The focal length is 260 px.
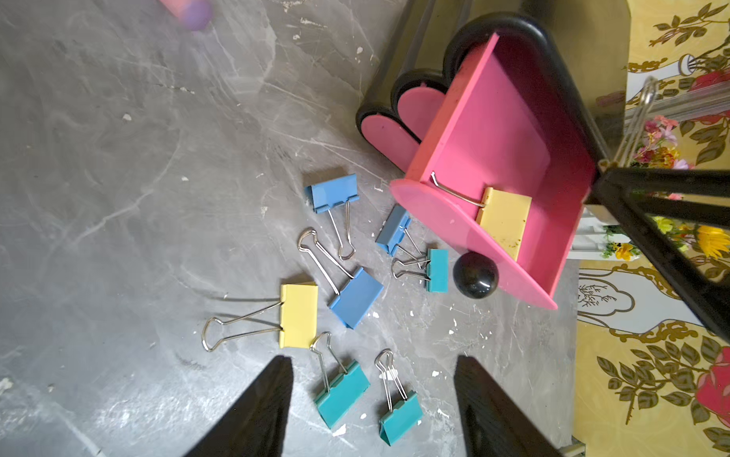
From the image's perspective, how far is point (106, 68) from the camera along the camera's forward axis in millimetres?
180

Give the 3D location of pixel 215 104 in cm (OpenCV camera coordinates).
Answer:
(-12.2, -9.5, 21.5)

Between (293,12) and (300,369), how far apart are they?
1.050 feet

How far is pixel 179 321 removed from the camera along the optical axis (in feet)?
0.651

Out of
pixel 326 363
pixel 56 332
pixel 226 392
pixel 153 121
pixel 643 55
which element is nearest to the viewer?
pixel 56 332

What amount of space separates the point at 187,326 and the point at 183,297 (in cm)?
2.0

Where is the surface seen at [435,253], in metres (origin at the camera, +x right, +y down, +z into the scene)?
(0.090, 0.030, 0.335)

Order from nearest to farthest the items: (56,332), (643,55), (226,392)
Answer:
(56,332)
(226,392)
(643,55)

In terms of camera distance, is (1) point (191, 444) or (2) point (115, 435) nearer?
(2) point (115, 435)

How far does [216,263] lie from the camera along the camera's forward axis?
21.3 cm

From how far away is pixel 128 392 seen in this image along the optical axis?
18.2cm

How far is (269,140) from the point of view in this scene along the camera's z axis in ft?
0.782

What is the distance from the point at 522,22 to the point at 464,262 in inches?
5.44

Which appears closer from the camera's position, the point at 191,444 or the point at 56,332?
the point at 56,332

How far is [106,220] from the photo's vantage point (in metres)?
0.178

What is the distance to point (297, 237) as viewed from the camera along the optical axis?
0.250 metres

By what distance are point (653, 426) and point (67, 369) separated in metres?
0.883

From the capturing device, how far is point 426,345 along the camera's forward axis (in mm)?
337

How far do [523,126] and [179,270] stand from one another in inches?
11.82

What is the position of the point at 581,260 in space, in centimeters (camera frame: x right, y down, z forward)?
(56.7, 7.7, 67.9)

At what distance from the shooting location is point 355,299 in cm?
26.5

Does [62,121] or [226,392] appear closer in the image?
[62,121]

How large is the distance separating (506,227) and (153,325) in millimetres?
266
